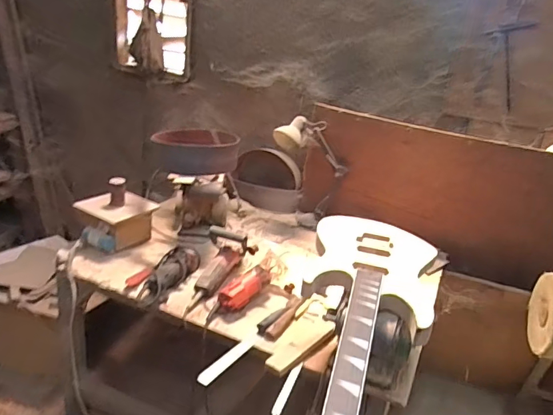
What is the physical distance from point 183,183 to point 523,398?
1593mm

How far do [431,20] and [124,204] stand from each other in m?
1.301

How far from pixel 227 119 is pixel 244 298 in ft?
2.990

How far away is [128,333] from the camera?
206.5cm

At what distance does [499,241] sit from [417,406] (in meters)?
0.897

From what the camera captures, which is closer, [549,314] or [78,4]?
[549,314]

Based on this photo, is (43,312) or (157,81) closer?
(43,312)

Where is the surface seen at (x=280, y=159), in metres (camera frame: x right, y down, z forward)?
(0.018, -0.206, 1.921)

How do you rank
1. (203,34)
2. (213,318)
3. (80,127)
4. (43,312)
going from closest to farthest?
1. (213,318)
2. (43,312)
3. (203,34)
4. (80,127)

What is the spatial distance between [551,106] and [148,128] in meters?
1.700

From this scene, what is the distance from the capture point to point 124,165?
85.41 inches

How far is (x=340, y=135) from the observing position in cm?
172.8

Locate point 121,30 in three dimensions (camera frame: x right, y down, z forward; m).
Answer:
(-0.688, -0.790, 2.039)

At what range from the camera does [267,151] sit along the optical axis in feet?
6.286

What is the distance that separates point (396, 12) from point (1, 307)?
2032mm

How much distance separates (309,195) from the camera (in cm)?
190.9

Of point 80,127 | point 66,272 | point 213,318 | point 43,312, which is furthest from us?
point 80,127

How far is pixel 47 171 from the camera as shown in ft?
7.623

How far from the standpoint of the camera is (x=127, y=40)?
2.074 meters

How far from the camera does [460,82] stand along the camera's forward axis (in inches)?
67.00

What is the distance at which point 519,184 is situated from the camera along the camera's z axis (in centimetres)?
154.0

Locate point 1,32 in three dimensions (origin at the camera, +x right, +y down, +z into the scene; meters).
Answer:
(-1.238, -0.789, 2.104)

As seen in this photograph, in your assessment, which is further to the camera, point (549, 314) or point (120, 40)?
point (120, 40)
